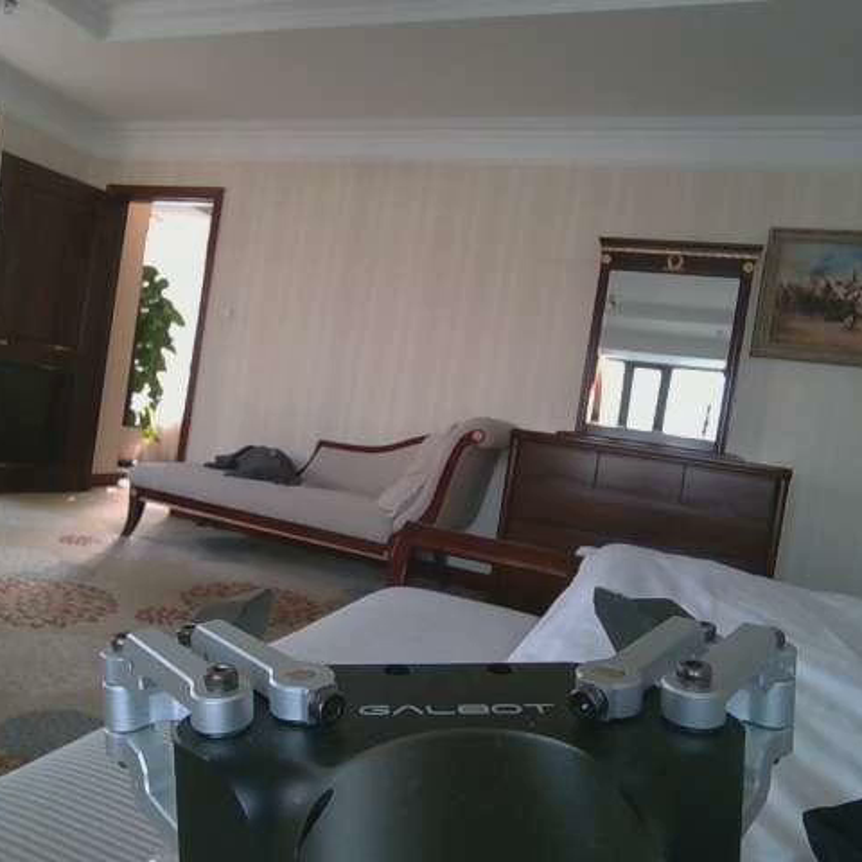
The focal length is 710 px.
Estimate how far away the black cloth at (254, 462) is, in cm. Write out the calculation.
True size: about 46.8 cm
Endpoints: (217, 456), (295, 469)
Size in the image = sqrt((295 - 217)^2 + (469 - 456)^2) = 79 px
Distance from the camera = focal length * true size / size in the image = 710 * 46.8 / 79 = 420.6 cm
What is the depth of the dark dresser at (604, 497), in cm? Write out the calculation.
True size: about 114.9 cm
Endpoints: (506, 484), (782, 521)
Size in the image = sqrt((782 - 506)^2 + (521 - 484)^2) = 278 px
Distance from the camera = focal length * true size / size in the image = 710 * 114.9 / 278 = 293.4 cm
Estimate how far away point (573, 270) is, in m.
3.671
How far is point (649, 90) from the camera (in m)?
3.220
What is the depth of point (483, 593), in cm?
355.0
